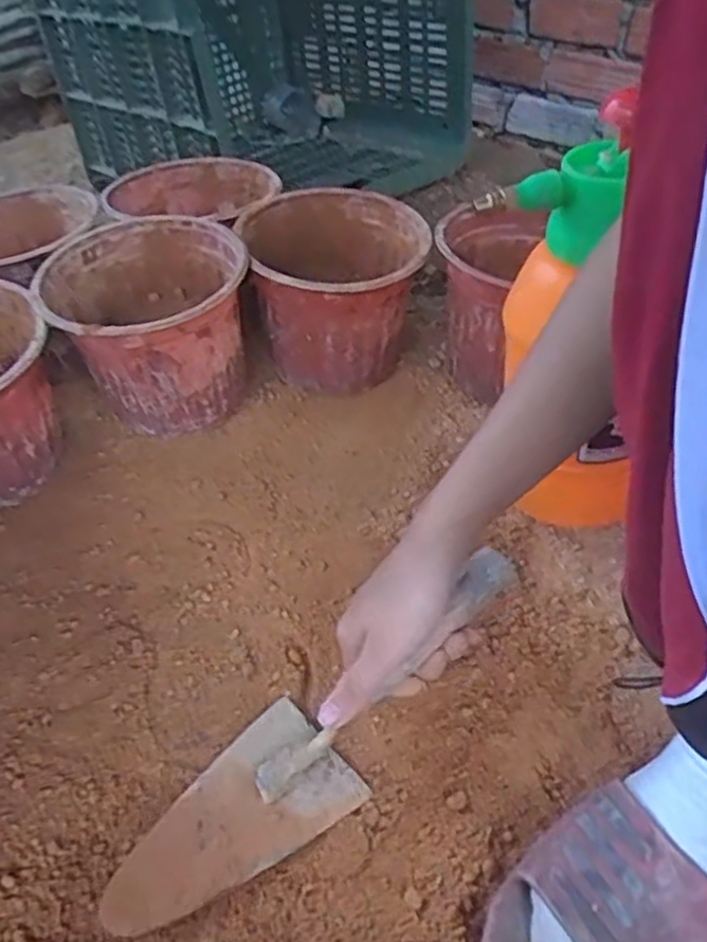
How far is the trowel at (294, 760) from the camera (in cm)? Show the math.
Opposite edges: (107, 884), (513, 581)
True size ≈ 30.9 cm
Apparent size = √((513 − 107)² + (884 − 581)²) = 507 px
Focal length ≈ 750 px
Distance from the camera = focal length × true size / apparent size = 750 × 30.9 / 507 = 45.7 cm
